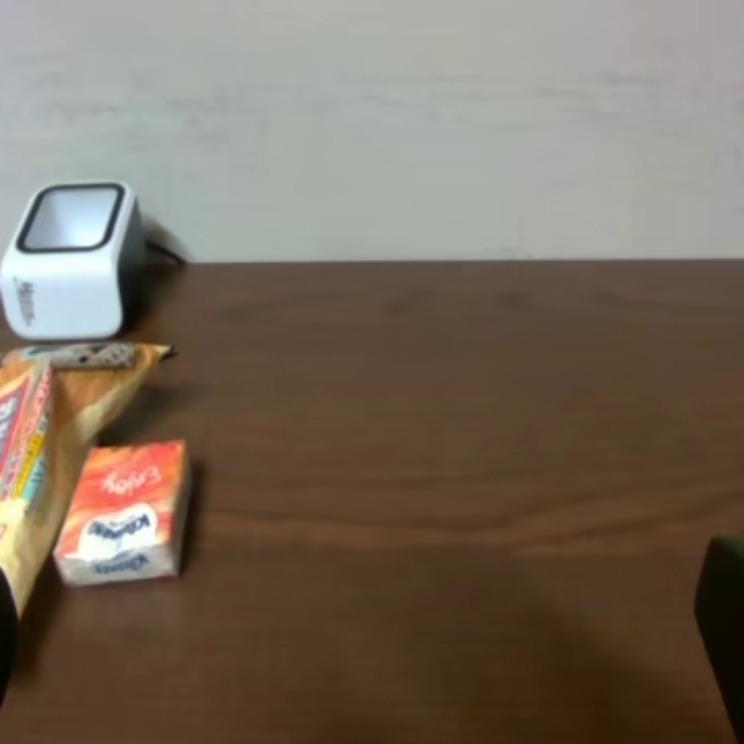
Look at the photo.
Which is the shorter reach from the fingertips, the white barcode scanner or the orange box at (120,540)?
orange box
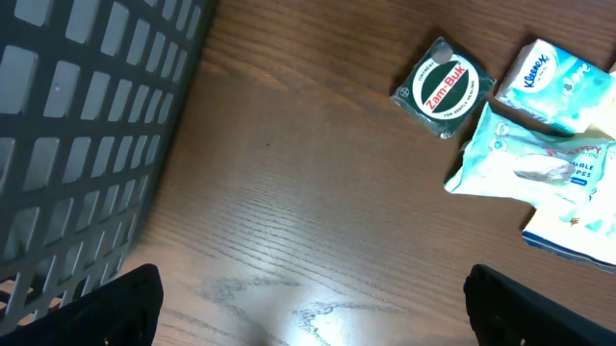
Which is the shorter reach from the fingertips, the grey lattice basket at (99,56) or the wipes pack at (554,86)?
grey lattice basket
